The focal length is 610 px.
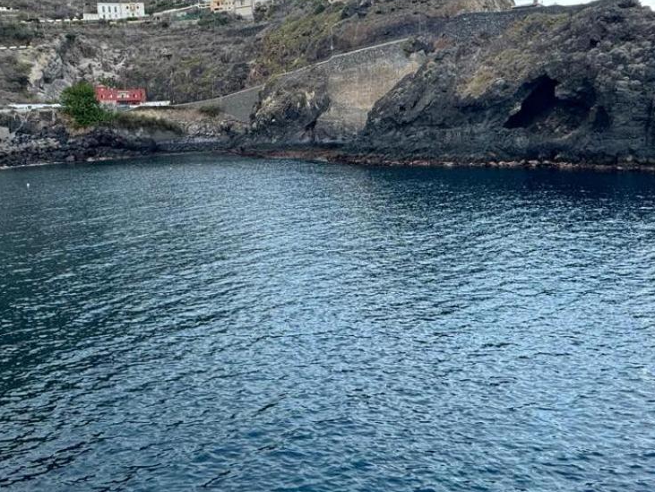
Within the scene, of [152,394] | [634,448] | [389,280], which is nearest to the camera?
[634,448]

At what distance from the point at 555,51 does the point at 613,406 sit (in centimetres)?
6650

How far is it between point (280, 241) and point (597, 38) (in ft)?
175

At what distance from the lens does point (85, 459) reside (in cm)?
1962

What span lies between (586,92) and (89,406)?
235 ft

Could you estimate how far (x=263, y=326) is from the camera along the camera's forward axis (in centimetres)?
2997

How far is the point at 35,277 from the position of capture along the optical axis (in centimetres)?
3812

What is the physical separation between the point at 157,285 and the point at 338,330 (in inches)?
496

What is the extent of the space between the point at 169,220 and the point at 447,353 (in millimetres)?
33845

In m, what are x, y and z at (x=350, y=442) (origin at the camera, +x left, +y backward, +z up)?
(-0.72, -20.51, -6.21)

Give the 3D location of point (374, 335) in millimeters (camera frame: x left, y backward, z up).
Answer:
(-2116, -28974, -4014)

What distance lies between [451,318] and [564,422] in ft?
32.1

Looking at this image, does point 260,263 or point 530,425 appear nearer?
point 530,425

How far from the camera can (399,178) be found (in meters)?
75.1

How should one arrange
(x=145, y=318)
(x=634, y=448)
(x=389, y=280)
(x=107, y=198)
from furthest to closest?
1. (x=107, y=198)
2. (x=389, y=280)
3. (x=145, y=318)
4. (x=634, y=448)

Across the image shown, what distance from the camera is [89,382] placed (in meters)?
24.6

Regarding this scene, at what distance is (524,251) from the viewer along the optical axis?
41.1 metres

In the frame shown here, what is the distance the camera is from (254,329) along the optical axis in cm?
2964

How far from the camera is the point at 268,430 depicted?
69.8 feet

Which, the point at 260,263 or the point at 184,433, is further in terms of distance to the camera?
the point at 260,263

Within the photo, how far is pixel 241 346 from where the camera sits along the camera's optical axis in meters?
27.8

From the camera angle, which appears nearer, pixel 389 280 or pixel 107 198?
pixel 389 280

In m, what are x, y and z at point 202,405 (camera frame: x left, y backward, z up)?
(4.55, -22.88, -5.68)
